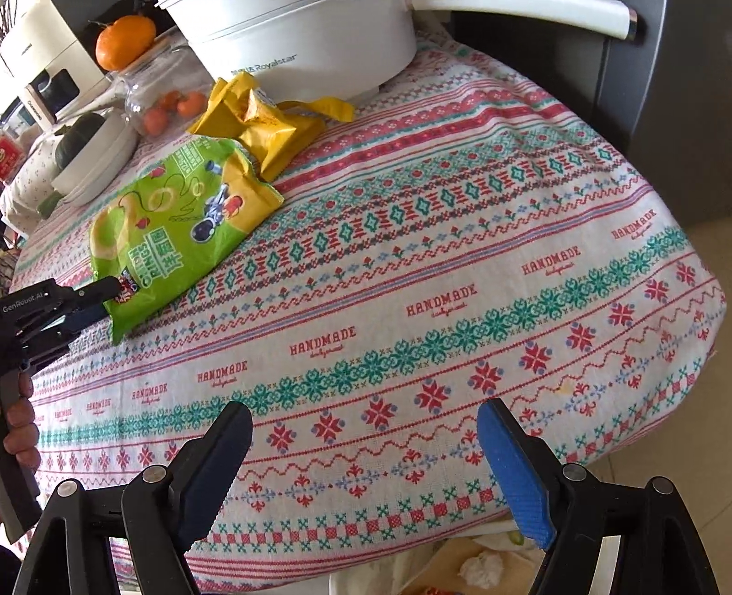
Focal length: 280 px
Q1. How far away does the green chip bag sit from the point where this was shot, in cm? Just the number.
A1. 23.3

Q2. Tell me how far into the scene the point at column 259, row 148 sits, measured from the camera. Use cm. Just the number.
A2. 24.5

